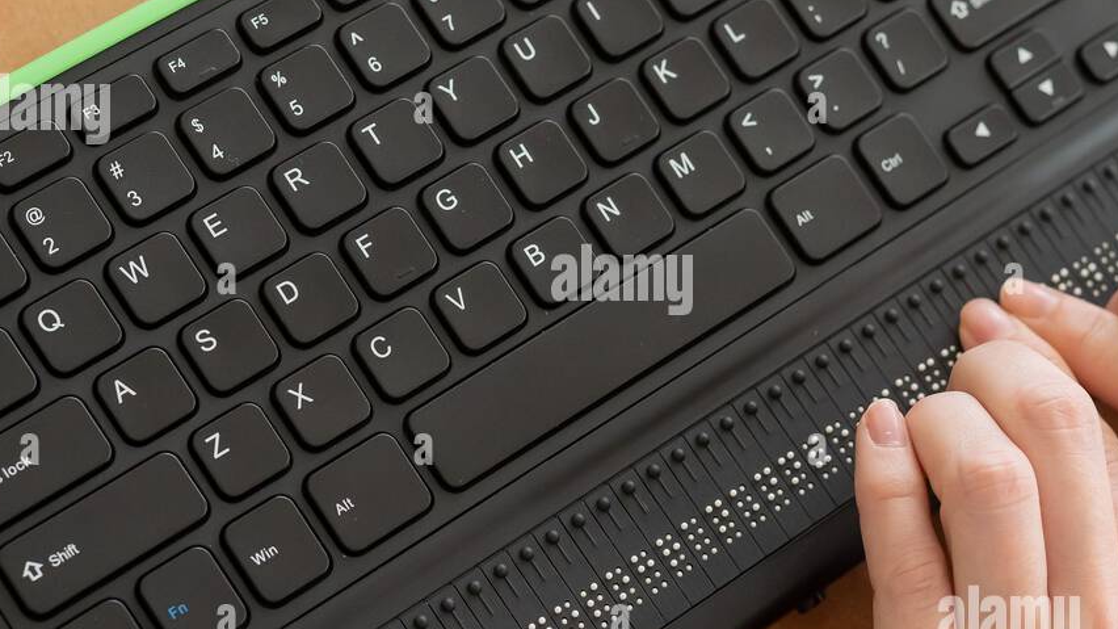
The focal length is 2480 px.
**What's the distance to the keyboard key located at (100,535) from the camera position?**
That's 45.5 cm.

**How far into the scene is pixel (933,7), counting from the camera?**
Roughly 51.0 cm.

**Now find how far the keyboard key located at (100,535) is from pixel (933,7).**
The distance is about 19.9 cm.

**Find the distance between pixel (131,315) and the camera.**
Approximately 46.2 cm.

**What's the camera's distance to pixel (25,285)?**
Its depth is about 46.0 cm.

